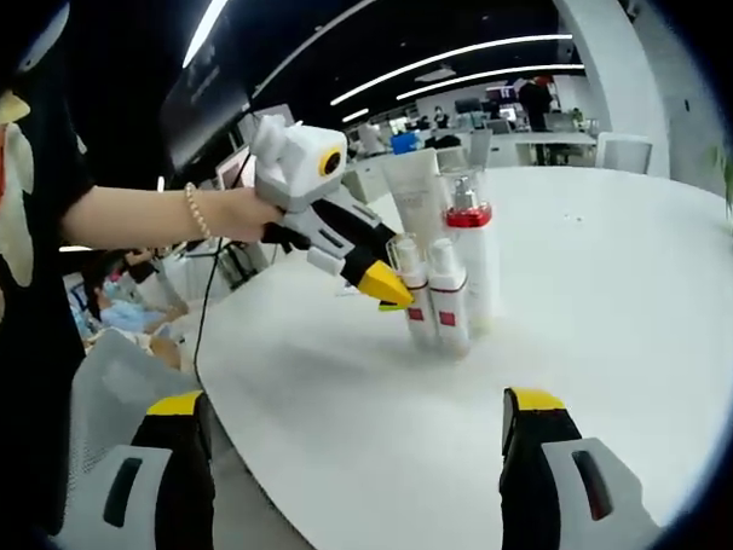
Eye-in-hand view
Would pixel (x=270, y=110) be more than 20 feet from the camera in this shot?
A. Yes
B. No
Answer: B. No
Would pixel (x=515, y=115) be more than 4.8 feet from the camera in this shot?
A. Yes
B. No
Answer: A. Yes
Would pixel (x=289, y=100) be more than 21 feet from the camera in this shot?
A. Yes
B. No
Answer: B. No
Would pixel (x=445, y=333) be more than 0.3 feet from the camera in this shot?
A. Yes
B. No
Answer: A. Yes
